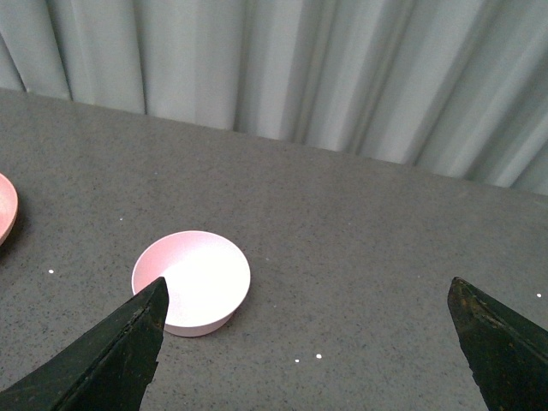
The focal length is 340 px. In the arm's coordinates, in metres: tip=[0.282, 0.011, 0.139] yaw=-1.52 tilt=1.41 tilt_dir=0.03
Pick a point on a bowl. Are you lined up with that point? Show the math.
Bowl: pixel (204, 269)
Going straight down, the gripper lands: below the image
Error right in the image ≈ -0.060 m
Error up in the image ≈ 0.212 m
Image right, in the arm's axes = (cos(yaw), sin(yaw)) = (cos(-1.52), sin(-1.52)) = (0.051, -0.999)
Image up, in the arm's axes = (-sin(yaw), cos(yaw)) = (0.999, 0.051)
Move = error right × image right + error up × image up = -0.060 × (0.051, -0.999) + 0.212 × (0.999, 0.051) = (0.209, 0.071) m
Target = tip + move = (0.282, 0.011) + (0.209, 0.071) = (0.491, 0.082) m
Distance to move = √(0.209² + 0.071²) = 0.221 m
Lined up (within 0.02 m)? 0.221 ≥ 0.02, so no
